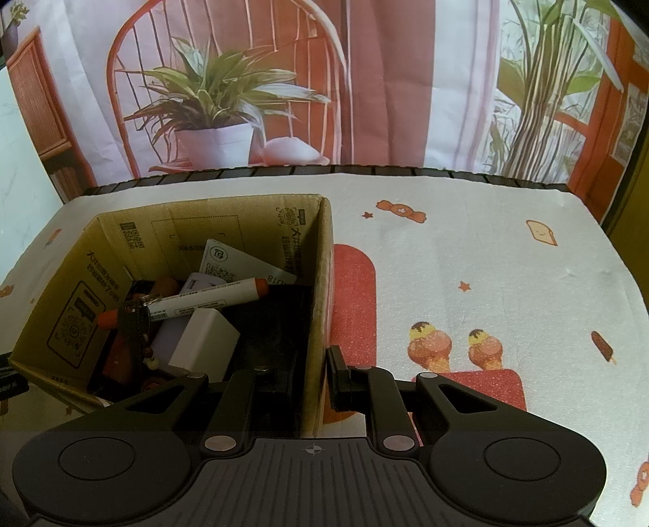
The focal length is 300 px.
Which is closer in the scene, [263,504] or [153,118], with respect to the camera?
[263,504]

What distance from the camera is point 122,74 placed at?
0.302 m

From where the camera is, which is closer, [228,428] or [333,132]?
[228,428]

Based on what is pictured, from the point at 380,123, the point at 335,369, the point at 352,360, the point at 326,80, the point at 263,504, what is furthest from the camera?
the point at 380,123

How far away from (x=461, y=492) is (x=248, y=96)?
17.85 inches

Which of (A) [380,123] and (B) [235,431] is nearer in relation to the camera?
(B) [235,431]

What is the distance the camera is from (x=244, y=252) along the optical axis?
0.670 ft

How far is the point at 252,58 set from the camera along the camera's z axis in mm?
311

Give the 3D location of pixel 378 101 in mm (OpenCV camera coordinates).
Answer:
(82, -257, 360)

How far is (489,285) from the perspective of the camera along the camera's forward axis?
0.268m

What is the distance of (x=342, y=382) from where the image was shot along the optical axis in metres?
0.095

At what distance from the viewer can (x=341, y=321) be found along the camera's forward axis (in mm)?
254

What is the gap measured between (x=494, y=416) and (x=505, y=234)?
1.070ft

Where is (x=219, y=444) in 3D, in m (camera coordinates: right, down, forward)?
(-0.021, 0.034, 0.056)

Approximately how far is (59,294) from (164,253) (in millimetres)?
89

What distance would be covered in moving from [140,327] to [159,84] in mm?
388

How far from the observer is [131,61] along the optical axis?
288 millimetres

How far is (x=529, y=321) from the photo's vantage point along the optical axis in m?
0.235

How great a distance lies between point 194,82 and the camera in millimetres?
332

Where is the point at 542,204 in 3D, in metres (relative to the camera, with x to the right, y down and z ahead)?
(0.341, -0.124, 0.360)

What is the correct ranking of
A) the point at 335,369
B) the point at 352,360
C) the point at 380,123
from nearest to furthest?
the point at 335,369, the point at 352,360, the point at 380,123

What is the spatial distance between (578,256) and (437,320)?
0.793ft

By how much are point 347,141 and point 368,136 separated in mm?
33
